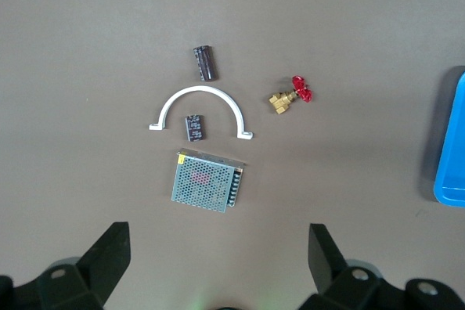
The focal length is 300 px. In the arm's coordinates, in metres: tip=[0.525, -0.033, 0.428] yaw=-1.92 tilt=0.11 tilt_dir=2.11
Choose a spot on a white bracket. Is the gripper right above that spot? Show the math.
White bracket: pixel (243, 134)
Going straight down, the gripper lands at: (248, 118)
Gap right in the image ≈ -0.008 m
Gap up in the image ≈ -0.026 m
Image right, in the arm's axes = (cos(yaw), sin(yaw)) = (cos(-1.92), sin(-1.92)) = (-0.342, -0.940)
Image up, in the arm's axes = (-sin(yaw), cos(yaw)) = (0.940, -0.342)
Move = gap right × image right + gap up × image up = -0.008 × (-0.342, -0.940) + (-0.026) × (0.940, -0.342) = (-0.022, 0.016) m
Target = tip + move = (0.525, -0.033) + (-0.022, 0.016) = (0.503, -0.017) m
Distance to move = √((-0.022)² + 0.016²) = 0.027 m
Lined up (within 0.02 m)? 0.027 ≥ 0.02, so no
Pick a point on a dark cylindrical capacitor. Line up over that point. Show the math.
Dark cylindrical capacitor: pixel (203, 52)
Going straight down, the gripper lands at: (248, 118)
Gap right in the image ≈ -0.080 m
Gap up in the image ≈ 0.126 m
Image right, in the arm's axes = (cos(yaw), sin(yaw)) = (cos(-1.92), sin(-1.92)) = (-0.342, -0.940)
Image up, in the arm's axes = (-sin(yaw), cos(yaw)) = (0.940, -0.342)
Move = gap right × image right + gap up × image up = -0.080 × (-0.342, -0.940) + 0.126 × (0.940, -0.342) = (0.146, 0.032) m
Target = tip + move = (0.525, -0.033) + (0.146, 0.032) = (0.671, -0.001) m
Distance to move = √(0.146² + 0.032²) = 0.149 m
Lined up before the move (within 0.02 m)? 0.149 ≥ 0.02, so no
